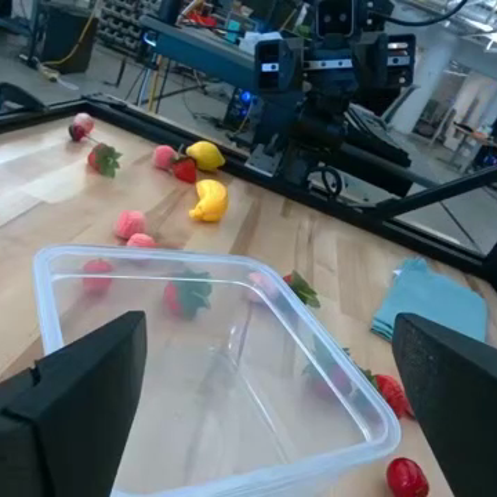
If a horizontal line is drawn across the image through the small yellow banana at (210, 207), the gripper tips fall below it.
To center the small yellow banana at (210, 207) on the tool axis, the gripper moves 1.5 in left and 3.1 in down.
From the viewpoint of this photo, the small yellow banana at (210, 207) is 21.6 in away.
